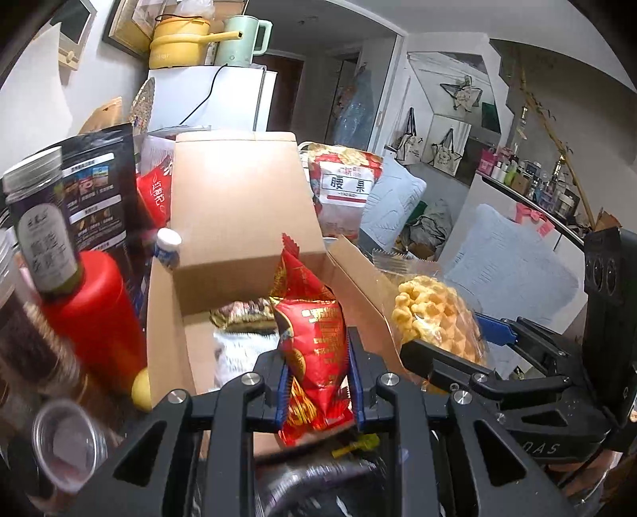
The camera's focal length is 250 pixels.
As for the spot at pixel (274, 424) and the spot at pixel (263, 168), the farther away is the spot at pixel (263, 168).
From where the picture was taken, the spot at pixel (157, 322) is about 18.8 cm away.
distance from the spot at pixel (263, 168) to the spot at pixel (138, 303) is roughly 28.7 cm
The z-distance from the camera to the spot at pixel (432, 418) is 6.3 cm.
The depth of the spot at pixel (138, 303) is 26.7 cm.
Looking at the spot at pixel (374, 402) and the spot at pixel (418, 172), what sits nearer the lens is the spot at pixel (374, 402).
Going straight from the spot at pixel (432, 418) to the spot at pixel (274, 424) covers 5.2 cm.
